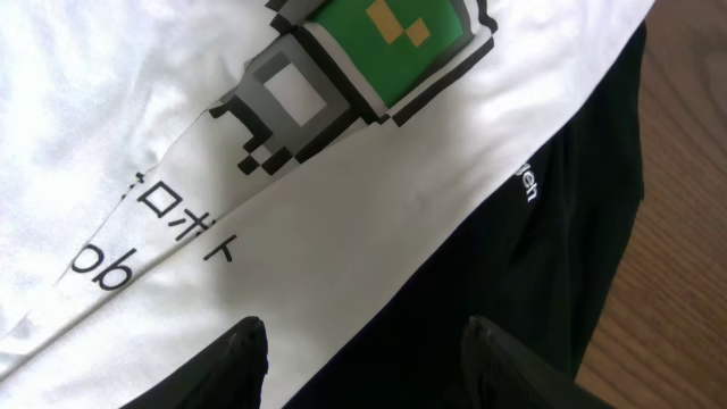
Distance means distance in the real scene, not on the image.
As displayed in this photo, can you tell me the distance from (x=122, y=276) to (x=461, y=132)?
149 mm

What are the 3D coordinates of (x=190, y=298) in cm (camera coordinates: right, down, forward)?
(-6.5, 3.4, 13.5)

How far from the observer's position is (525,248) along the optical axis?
0.598 ft

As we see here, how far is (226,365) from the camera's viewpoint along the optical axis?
0.228 feet

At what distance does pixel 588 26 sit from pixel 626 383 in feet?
0.70

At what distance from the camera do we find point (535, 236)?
0.18 m

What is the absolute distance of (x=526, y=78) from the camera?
18.1cm

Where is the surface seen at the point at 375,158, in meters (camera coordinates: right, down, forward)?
(0.004, -0.020, 0.158)

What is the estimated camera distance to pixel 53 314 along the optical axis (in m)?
0.12

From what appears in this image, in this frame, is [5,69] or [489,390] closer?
[489,390]

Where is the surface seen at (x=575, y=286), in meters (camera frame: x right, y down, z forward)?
(0.110, 0.043, 0.193)

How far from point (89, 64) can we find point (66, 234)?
60 mm

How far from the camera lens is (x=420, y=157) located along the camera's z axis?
0.538 feet

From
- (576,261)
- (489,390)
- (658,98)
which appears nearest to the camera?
(489,390)

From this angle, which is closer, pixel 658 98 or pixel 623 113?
pixel 623 113

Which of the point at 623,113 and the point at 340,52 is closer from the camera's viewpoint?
the point at 340,52

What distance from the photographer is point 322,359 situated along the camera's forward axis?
5.93 inches

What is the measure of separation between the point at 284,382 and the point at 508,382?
104 millimetres

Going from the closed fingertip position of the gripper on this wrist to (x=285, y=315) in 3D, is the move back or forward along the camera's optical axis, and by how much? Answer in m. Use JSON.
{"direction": "forward", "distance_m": 0.051}

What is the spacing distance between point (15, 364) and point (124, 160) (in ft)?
0.24

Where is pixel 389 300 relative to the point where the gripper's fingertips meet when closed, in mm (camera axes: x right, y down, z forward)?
(10, 7, 62)

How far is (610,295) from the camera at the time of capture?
221 mm

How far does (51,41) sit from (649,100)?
301mm

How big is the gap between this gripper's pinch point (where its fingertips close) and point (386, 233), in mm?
68

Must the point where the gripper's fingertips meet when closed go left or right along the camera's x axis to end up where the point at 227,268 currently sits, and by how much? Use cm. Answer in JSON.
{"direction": "left", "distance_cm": 5.2}

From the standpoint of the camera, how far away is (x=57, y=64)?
0.411ft

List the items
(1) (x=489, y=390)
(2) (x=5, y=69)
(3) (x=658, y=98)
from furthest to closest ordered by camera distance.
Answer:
(3) (x=658, y=98) > (2) (x=5, y=69) > (1) (x=489, y=390)
